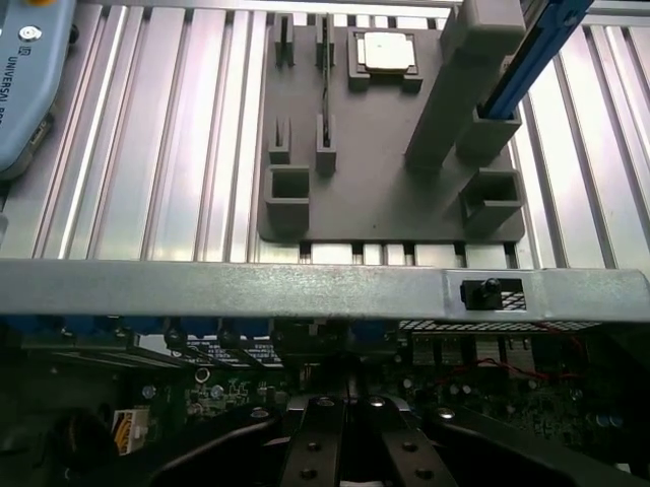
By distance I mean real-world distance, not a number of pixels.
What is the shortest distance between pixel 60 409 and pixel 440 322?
7.17 inches

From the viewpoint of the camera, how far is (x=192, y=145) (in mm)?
338

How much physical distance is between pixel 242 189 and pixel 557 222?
0.846 feet

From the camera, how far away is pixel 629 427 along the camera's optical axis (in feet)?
0.817

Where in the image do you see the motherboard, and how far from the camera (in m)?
[488,390], 0.252 m

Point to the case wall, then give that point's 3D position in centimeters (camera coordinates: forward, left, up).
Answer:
(306, 289), at (11.9, 0.5, -1.2)

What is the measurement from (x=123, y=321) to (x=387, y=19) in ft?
1.267

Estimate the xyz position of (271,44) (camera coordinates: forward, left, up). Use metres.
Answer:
(0.373, 0.049, 0.192)

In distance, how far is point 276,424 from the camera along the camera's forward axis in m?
0.099

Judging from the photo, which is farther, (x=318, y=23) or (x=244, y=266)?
(x=318, y=23)

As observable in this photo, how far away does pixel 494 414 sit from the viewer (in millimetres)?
249

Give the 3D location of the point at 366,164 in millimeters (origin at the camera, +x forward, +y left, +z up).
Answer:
(331, -35, 69)

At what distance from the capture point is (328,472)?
7.6 centimetres

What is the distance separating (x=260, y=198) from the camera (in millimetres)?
321

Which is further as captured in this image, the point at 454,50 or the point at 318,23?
the point at 318,23

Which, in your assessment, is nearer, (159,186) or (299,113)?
(159,186)

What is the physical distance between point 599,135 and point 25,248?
488 mm

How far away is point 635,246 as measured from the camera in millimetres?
318

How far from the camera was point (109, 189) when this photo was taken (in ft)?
1.051

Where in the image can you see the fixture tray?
(376, 194)
